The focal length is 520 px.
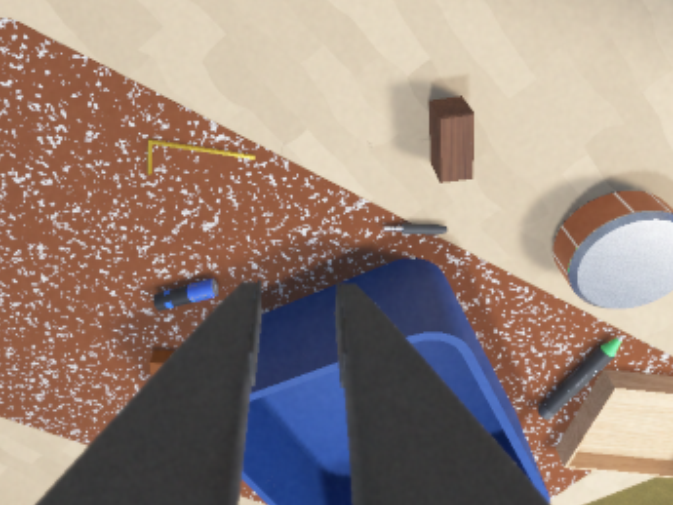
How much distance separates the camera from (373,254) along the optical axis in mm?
403

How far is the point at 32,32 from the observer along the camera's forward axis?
0.942 feet

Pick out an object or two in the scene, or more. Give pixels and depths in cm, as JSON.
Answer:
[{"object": "battery", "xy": [186, 295], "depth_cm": 40.2}, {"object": "hex key", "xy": [190, 149], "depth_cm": 33.8}, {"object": "plug", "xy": [418, 229], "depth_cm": 38.2}, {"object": "block", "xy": [451, 139], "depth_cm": 31.5}, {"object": "marker", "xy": [578, 379], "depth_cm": 48.1}, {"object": "can", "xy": [625, 250], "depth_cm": 36.8}]

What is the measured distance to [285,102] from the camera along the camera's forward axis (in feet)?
1.07

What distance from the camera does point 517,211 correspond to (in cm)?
38.6

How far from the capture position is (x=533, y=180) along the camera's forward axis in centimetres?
37.1

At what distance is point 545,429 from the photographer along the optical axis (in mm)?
541

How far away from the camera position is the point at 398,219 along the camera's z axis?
0.38 m
